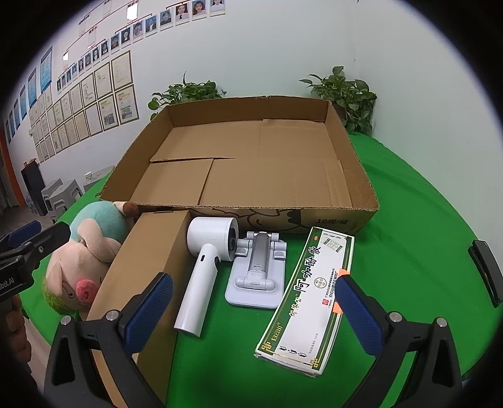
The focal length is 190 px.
Question: I need the 3D location of the plush toy in the camera's coordinate frame (x forward, y left, z up). What is it in meters?
Answer: (0.195, 0.209, -0.026)

